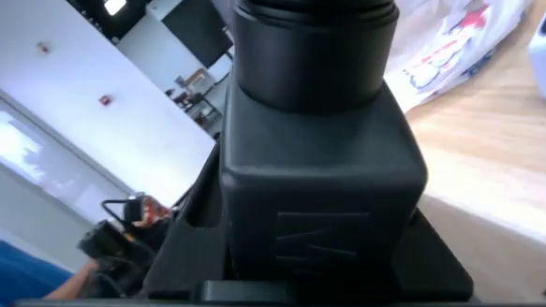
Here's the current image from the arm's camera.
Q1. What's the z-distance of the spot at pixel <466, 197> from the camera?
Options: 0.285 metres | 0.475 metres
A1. 0.285 metres

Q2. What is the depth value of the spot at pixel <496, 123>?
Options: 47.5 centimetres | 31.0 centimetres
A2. 31.0 centimetres

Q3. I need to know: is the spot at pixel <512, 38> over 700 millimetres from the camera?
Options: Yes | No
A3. No

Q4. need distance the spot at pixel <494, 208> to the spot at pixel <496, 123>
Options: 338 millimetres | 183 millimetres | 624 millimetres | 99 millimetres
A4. 99 millimetres

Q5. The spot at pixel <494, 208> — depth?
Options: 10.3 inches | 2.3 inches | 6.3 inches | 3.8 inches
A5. 10.3 inches

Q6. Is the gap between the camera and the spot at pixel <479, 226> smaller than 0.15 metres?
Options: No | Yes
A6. No

